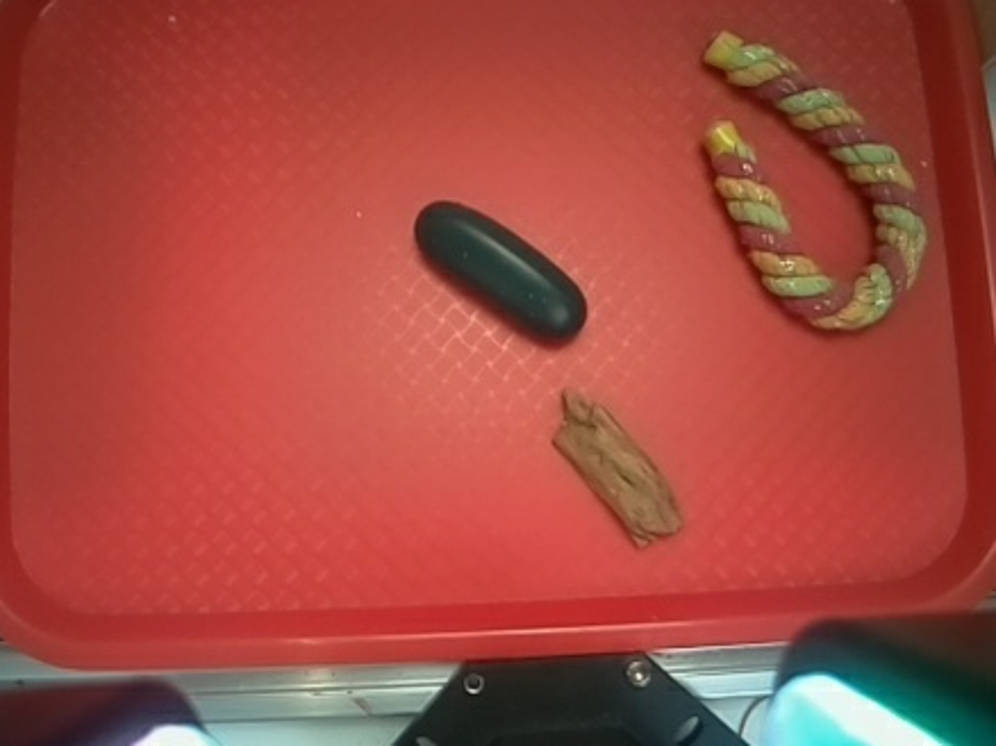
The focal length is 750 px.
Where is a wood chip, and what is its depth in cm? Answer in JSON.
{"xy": [617, 469], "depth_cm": 27.7}
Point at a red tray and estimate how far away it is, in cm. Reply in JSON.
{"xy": [158, 569], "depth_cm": 28.3}
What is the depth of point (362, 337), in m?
0.287
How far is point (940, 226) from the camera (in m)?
0.292
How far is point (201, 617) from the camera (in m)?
0.281
